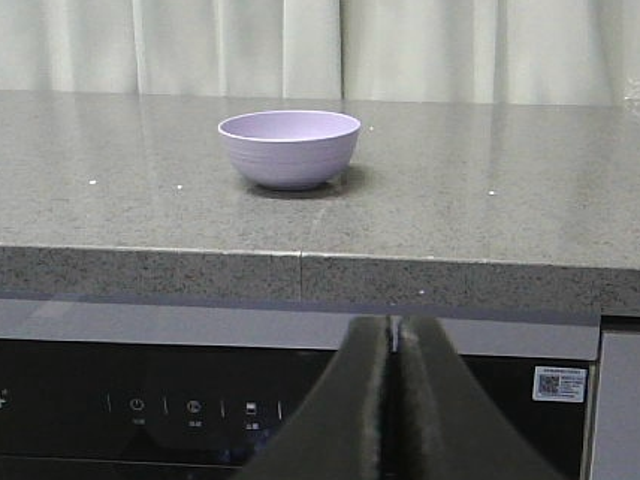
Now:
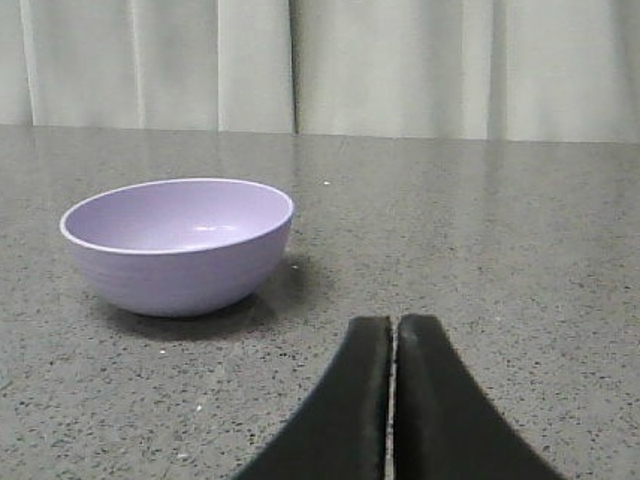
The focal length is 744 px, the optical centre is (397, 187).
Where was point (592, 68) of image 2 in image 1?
[575, 46]
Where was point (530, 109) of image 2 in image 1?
[526, 80]
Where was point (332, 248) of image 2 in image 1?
[381, 161]
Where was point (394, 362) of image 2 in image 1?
on the gripper
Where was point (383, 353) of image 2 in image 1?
on the gripper
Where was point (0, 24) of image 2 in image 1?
[116, 15]
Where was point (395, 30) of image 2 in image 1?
[421, 18]
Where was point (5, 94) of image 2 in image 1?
[117, 70]
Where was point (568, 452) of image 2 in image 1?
[527, 241]
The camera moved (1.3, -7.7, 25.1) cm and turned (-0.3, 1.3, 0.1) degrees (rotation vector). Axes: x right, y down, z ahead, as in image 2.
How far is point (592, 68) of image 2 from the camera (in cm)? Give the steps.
Match in image 1: (575, 46)
Lens distortion: small
With the camera's turn undone = (575, 46) rotated by (0.3, -1.3, -0.1) degrees = (557, 42)
Disparity in x = 557 - 592 = -35 px
Pixels from centre = 557 - 397 = 160 px
Depth = (focal length · move right - pixels from centre · move ahead) / disparity = (744 · 1.3 - 160 · 25.1) / (-35) = (967.2 - 4016) / (-35) = -3048.8 / (-35) = 87.1 cm
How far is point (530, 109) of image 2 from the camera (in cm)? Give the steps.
Match in image 1: (526, 80)
Lens distortion: small
With the camera's turn undone = (526, 80) rotated by (0.3, -1.3, -0.1) degrees = (509, 76)
Disparity in y = 76 - 109 = -33 px
Pixels from centre = 76 - 187 = -111 px
Depth = (focal length · move down - pixels from centre · move ahead) / disparity = (744 · (-7.7) - (-111) · 25.1) / (-33) = (-5728.8 - (-2786.1)) / (-33) = -2942.7 / (-33) = 89.2 cm
